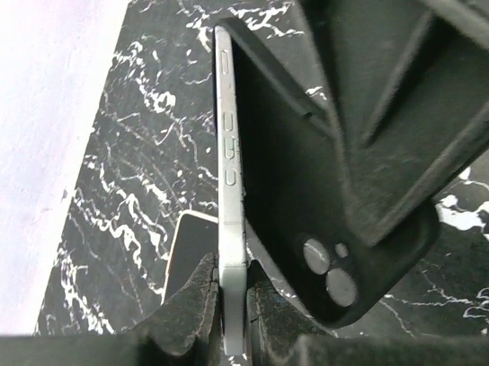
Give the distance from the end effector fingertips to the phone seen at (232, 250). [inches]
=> 1.5 in
